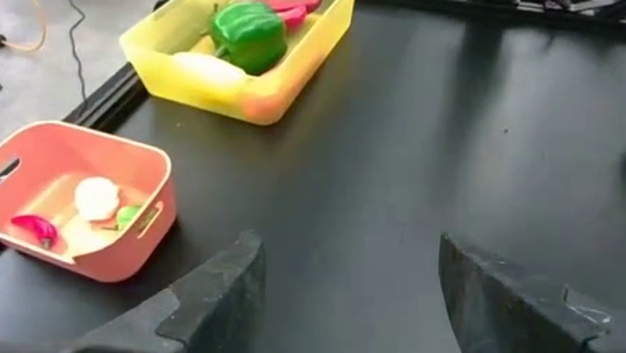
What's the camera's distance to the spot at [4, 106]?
about 1.873 m
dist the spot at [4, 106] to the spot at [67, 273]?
about 1.938 m
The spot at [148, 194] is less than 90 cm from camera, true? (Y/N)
Y
